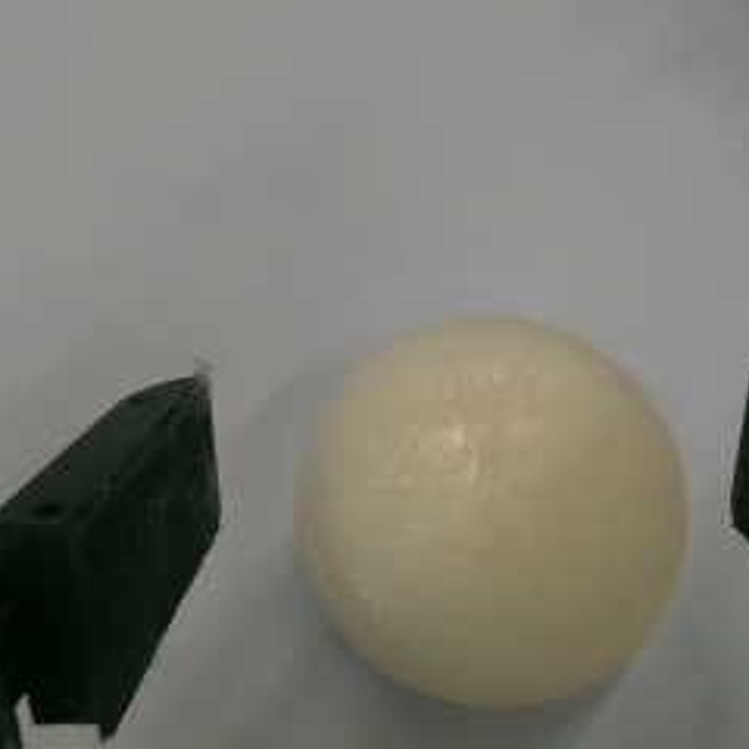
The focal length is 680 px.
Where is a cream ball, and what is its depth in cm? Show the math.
Position in the image: (491, 507)
Opposite edges: (298, 513), (685, 513)
Apparent span = 685 - 298 = 387 px
Real span: about 6.5 cm
Depth = focal length * real span / apparent span = 680 * 6.5 / 387 = 11.4 cm
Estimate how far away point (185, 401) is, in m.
0.091
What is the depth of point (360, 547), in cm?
10.7
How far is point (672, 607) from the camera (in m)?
0.134
